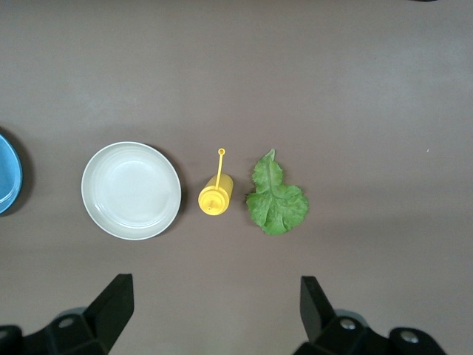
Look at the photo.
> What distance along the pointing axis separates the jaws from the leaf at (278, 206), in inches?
16.0
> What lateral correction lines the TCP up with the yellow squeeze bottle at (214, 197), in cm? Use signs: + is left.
2.2
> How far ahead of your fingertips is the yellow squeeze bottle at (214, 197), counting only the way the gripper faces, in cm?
26.9
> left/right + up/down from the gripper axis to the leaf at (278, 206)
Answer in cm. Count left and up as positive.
[-9.4, -4.4]
